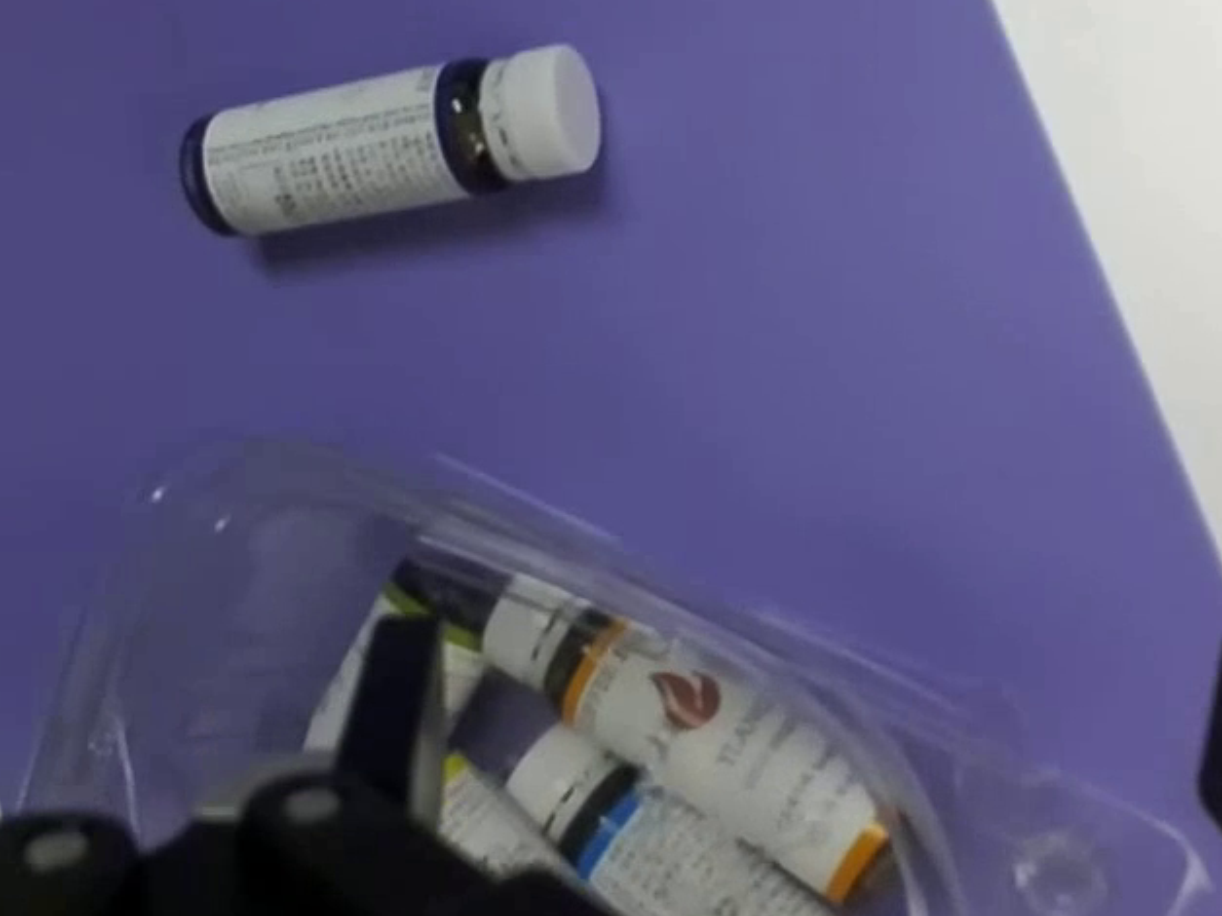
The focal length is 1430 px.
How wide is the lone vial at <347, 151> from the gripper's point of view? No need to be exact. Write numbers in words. twenty-four millimetres
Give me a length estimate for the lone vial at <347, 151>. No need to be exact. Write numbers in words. eighty millimetres
